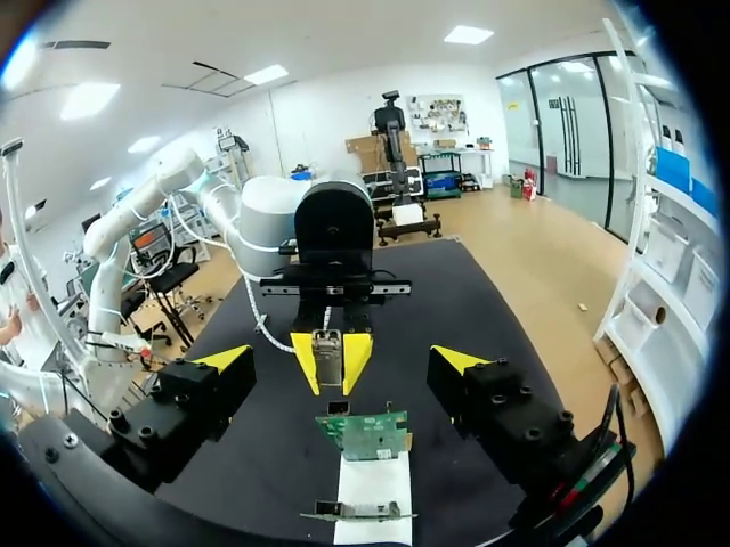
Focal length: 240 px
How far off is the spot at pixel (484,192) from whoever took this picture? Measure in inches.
135.1
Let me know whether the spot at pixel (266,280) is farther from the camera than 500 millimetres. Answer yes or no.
no
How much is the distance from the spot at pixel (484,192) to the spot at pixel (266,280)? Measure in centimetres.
415.4
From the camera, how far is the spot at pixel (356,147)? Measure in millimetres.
3138
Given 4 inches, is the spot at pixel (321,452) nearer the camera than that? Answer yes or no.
no
